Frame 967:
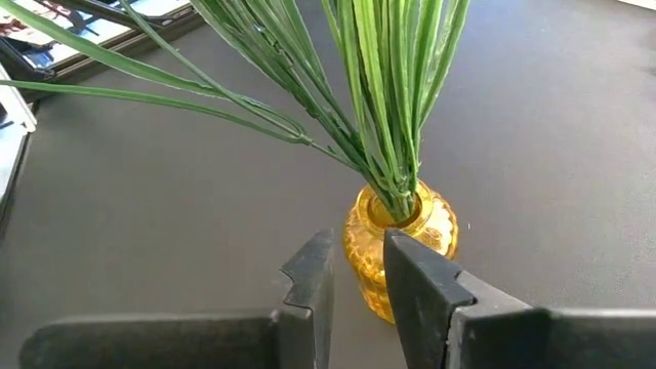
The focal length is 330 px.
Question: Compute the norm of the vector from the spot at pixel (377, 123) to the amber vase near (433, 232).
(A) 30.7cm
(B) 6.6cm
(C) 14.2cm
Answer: B

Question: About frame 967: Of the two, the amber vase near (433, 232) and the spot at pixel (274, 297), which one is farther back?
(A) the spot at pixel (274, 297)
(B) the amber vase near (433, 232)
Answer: B

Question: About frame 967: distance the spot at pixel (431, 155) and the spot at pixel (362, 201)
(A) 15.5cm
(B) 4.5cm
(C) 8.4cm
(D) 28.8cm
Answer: A

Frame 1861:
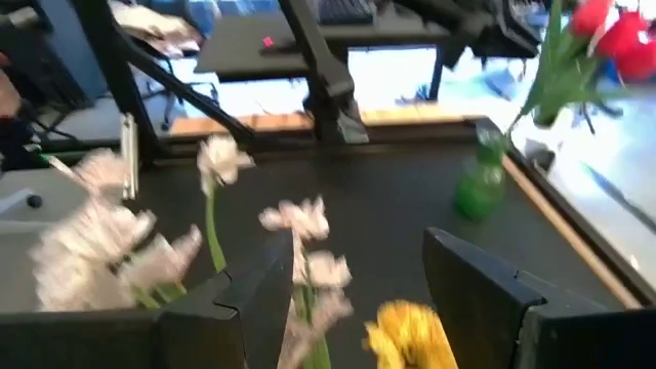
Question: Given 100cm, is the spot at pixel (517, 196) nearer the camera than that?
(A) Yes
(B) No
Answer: A

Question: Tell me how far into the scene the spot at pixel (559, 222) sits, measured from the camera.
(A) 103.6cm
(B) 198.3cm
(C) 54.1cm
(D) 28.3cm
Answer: C

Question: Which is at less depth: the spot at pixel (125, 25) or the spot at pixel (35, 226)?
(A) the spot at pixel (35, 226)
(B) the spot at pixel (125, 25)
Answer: A

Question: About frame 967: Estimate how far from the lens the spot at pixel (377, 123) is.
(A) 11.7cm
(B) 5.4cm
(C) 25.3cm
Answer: A

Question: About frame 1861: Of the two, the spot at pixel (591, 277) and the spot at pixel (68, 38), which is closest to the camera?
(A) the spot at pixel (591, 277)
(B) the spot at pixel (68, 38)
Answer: A

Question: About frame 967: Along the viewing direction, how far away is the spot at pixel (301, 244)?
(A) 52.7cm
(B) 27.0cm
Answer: B

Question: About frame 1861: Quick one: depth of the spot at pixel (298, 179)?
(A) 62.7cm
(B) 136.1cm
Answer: A

